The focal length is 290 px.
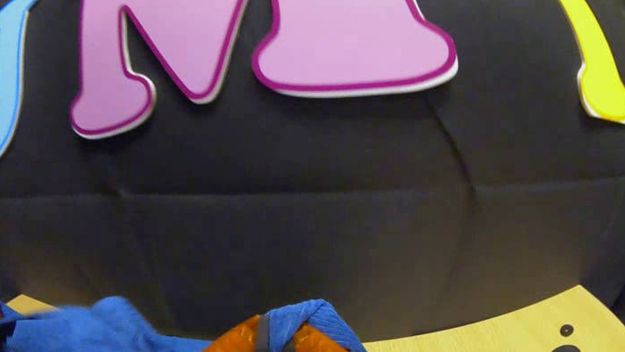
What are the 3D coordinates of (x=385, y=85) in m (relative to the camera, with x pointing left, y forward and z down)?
(-0.055, 0.194, -0.075)

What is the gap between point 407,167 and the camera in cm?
22.0

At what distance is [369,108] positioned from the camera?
0.20 m

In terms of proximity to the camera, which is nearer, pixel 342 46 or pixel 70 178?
pixel 342 46

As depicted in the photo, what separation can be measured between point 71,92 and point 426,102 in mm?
329

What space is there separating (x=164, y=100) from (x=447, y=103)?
0.746 feet

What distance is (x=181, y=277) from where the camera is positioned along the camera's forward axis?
0.27 meters

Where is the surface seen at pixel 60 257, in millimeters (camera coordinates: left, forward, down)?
(349, 267, 126)

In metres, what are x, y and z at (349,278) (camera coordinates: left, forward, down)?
(-0.038, 0.258, 0.111)

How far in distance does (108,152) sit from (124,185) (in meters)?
0.04

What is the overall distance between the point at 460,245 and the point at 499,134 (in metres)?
0.12

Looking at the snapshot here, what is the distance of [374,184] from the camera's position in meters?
0.23

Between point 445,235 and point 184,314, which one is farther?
point 184,314

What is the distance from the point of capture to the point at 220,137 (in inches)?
8.48

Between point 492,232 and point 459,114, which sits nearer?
point 459,114

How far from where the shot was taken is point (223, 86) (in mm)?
201

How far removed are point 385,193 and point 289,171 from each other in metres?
0.08

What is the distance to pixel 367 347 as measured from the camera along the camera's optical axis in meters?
0.29

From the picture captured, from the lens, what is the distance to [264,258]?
0.828ft

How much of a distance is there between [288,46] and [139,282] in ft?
1.07

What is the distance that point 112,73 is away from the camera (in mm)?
194
